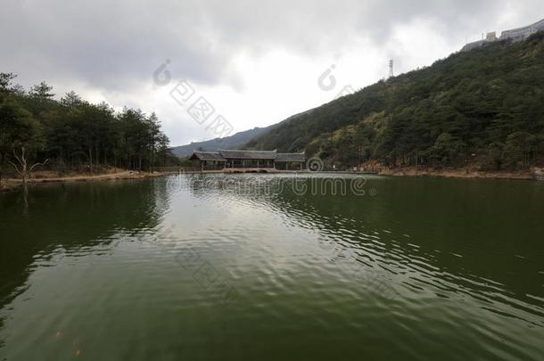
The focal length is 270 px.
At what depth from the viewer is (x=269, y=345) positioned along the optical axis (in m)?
4.89

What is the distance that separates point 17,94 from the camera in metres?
48.9

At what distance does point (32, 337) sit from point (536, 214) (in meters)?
23.4

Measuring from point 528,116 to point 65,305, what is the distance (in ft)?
216

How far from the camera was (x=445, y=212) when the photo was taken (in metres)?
17.2

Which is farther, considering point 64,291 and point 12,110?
point 12,110

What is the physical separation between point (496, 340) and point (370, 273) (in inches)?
133

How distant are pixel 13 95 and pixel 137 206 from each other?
1470 inches

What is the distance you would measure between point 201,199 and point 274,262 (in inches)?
601

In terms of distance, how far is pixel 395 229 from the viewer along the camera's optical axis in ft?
43.6

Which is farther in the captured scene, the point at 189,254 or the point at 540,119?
the point at 540,119

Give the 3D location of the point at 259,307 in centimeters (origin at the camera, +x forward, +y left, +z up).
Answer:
(624, 27, -290)

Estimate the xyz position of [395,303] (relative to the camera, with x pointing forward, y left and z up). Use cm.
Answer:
(650, -292, -291)

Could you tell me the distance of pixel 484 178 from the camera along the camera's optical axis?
152 ft

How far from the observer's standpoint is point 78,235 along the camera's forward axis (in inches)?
477

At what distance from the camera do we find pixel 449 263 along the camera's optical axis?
9.05 m

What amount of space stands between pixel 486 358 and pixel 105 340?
21.6ft

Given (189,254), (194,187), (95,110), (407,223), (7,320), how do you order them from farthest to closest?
(95,110), (194,187), (407,223), (189,254), (7,320)

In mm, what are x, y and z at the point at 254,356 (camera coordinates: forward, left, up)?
(4582, 290, -2931)

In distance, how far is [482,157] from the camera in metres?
52.2

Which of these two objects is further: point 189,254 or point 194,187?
point 194,187

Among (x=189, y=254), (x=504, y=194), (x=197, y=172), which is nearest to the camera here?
(x=189, y=254)

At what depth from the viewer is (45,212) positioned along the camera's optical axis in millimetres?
16766
